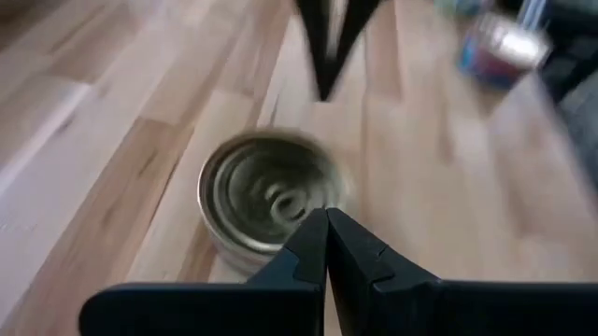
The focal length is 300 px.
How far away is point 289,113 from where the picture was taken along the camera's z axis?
0.857ft

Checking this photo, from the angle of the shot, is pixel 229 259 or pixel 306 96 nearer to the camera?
pixel 229 259

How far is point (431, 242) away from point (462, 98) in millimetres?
187

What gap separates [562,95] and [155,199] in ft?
2.388

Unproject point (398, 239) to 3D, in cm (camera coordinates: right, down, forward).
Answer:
(6.9, 4.9, 21.4)

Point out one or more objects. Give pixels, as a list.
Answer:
- tin (266,195)

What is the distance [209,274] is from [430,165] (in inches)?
7.72

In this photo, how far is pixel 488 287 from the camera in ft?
0.115

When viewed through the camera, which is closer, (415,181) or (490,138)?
(415,181)

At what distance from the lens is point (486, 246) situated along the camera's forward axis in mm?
225

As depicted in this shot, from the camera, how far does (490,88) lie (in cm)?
34.6

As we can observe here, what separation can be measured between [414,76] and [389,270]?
1.028ft

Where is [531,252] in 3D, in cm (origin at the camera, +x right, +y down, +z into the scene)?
(17.8, 6.3, 23.1)

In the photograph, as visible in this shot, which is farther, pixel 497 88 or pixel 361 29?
pixel 497 88

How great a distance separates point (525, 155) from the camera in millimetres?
294

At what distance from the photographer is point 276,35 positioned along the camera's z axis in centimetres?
32.1

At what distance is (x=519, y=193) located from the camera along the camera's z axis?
0.864 ft

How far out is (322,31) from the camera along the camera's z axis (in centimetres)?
16.8
